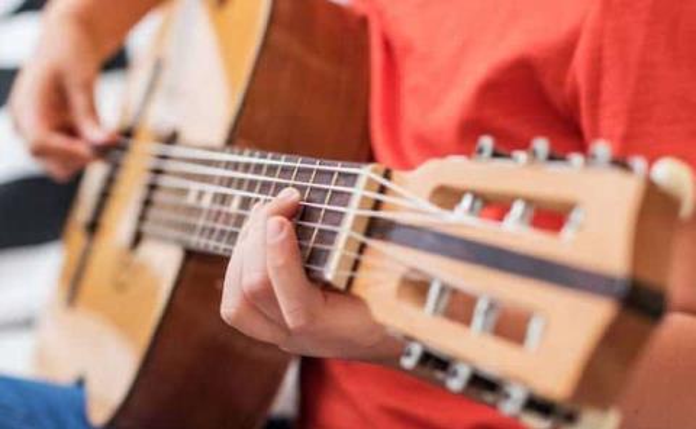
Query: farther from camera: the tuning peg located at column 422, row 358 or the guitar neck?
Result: the guitar neck
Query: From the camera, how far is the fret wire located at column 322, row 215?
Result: roughly 0.850 metres
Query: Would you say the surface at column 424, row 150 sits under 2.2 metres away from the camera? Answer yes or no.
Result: yes
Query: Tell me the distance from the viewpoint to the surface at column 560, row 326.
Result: roughly 0.693 metres
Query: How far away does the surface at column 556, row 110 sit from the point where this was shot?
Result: roughly 0.939 metres
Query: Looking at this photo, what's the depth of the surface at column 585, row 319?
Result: roughly 0.686 metres
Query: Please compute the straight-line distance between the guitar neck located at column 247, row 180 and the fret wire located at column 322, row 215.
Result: roughly 0.135 metres
